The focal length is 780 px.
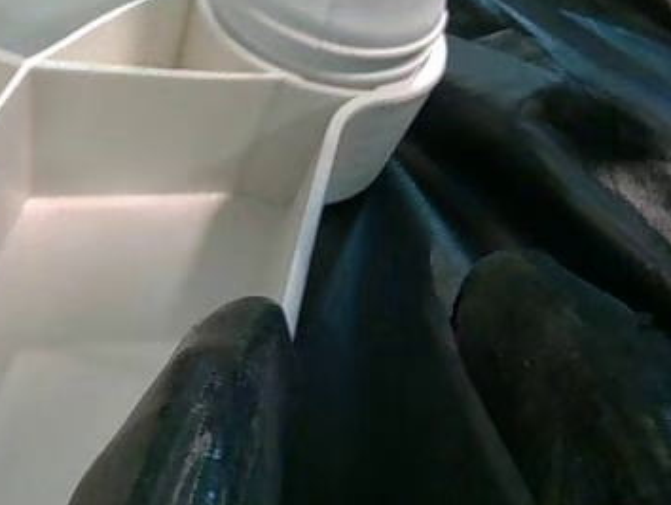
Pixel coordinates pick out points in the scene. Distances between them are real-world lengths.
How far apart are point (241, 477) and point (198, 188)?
0.121 meters

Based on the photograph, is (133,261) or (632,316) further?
(133,261)

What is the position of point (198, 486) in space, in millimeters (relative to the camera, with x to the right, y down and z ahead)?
(-11, 19, 62)

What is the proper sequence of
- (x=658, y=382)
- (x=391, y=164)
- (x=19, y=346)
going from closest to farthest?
(x=658, y=382), (x=19, y=346), (x=391, y=164)

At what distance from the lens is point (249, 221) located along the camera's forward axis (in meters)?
0.177

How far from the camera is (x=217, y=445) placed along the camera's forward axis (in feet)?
0.215

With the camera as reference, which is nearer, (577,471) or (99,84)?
(577,471)

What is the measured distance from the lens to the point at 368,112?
0.169 metres

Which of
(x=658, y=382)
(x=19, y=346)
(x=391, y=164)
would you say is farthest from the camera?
(x=391, y=164)

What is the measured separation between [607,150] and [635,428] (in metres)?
0.187

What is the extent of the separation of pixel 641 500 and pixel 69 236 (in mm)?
134

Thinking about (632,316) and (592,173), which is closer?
(632,316)

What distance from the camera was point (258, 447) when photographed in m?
0.070

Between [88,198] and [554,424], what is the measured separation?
5.04 inches

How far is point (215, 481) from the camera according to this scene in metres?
0.063

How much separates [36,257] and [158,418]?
0.342 feet

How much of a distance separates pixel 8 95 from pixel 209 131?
42 mm

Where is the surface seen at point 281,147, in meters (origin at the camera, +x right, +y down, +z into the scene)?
(-0.012, -0.024, 0.173)

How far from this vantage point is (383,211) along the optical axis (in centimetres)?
20.0

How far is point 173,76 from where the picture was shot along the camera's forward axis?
0.514 ft

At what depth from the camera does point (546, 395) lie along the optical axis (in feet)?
0.251

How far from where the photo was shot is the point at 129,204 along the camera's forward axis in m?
0.174

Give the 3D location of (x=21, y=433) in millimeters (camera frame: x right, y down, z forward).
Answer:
(-55, 32, 136)
